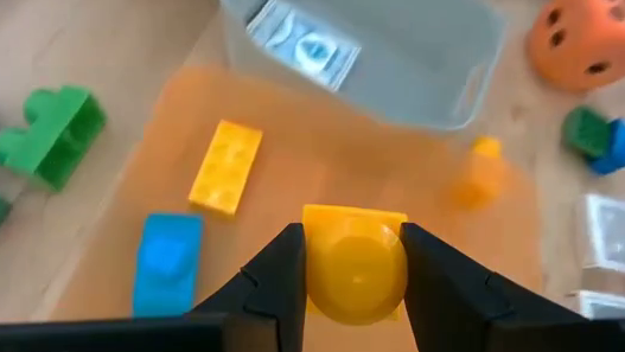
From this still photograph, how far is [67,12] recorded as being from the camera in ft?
1.001

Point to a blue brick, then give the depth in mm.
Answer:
[166, 263], 210 mm

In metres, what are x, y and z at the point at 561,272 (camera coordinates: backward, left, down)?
(-0.317, -0.208, 0.080)

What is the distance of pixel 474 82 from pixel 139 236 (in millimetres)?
271

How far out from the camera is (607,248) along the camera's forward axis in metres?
0.315

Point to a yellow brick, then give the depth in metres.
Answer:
[349,272], 0.093 metres

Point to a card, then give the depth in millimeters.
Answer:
(308, 49), 319 millimeters

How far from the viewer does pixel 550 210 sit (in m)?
0.339

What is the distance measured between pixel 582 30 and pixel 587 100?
0.090 meters

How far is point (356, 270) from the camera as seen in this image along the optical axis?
93 mm

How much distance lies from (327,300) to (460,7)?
0.297 m

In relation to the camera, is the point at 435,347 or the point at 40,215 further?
the point at 40,215

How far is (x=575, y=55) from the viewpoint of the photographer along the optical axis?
36.5 centimetres

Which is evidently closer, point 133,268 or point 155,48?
point 133,268

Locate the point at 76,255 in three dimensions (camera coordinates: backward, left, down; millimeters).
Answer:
(-242, 148, 50)

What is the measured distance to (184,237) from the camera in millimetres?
222

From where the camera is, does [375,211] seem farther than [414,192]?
No

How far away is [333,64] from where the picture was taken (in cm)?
32.1

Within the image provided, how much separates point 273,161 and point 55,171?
14.3 centimetres

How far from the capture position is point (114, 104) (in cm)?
28.5
